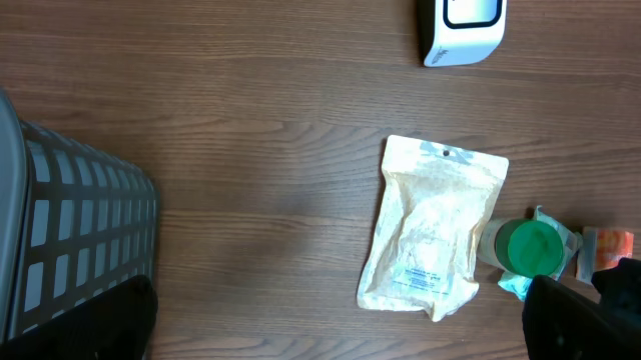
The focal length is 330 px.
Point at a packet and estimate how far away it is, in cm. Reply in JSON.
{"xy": [444, 179], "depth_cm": 41.9}
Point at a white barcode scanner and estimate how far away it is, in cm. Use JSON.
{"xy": [462, 24], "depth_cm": 38.5}
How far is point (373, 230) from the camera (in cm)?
43.4
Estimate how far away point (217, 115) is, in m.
0.426
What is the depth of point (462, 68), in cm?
45.1
